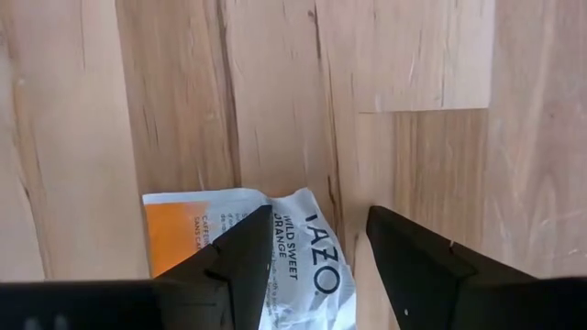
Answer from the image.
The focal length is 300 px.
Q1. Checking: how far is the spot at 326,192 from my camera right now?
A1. 12 cm.

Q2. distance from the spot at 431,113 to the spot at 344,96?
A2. 3 cm.

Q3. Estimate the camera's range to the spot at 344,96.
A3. 11 cm.

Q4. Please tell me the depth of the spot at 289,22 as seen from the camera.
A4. 11 cm.

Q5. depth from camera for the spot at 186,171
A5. 12 cm.

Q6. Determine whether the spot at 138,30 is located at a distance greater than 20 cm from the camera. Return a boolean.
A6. False

